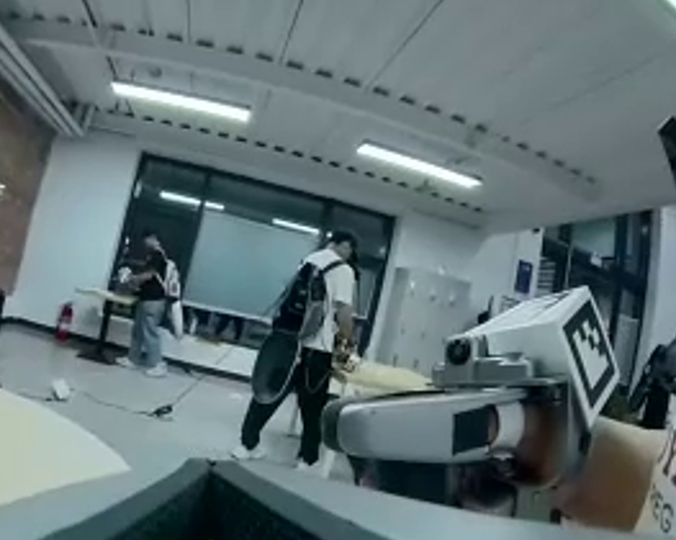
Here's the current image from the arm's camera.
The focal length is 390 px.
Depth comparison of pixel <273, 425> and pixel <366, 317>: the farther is pixel <366, 317>.
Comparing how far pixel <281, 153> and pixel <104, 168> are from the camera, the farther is pixel <281, 153>.
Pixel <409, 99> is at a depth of 3.03 m.
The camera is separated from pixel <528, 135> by 3.23 m.
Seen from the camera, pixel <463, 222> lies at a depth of 5.52 m.
